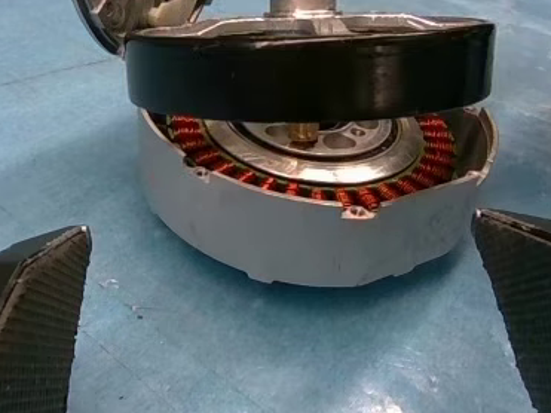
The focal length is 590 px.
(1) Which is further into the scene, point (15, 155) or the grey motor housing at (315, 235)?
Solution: Point (15, 155)
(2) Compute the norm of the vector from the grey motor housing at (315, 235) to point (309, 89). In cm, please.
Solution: 3.2 centimeters
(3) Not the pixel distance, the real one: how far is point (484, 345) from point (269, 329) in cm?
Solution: 5.1 centimeters
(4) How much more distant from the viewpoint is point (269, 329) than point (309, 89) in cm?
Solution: 2.8 centimeters
